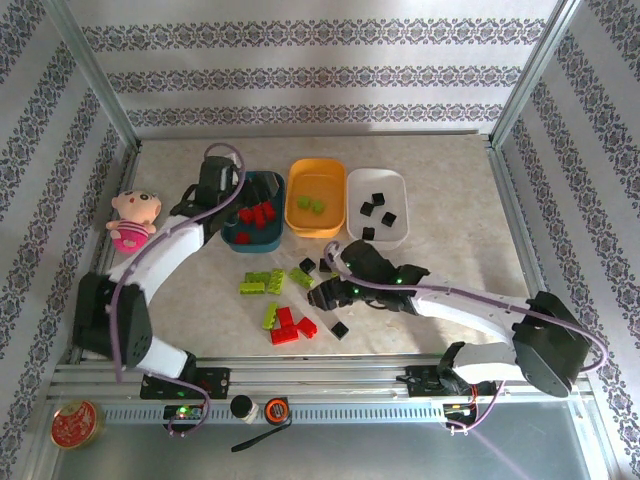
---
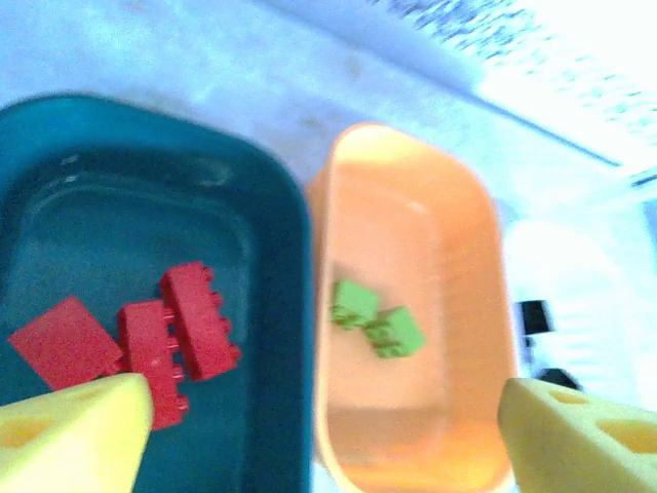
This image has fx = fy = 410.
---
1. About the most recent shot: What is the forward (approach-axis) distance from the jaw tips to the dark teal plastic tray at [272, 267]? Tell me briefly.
159 millimetres from the fingertips.
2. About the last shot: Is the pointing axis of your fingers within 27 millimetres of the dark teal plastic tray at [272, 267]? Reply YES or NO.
NO
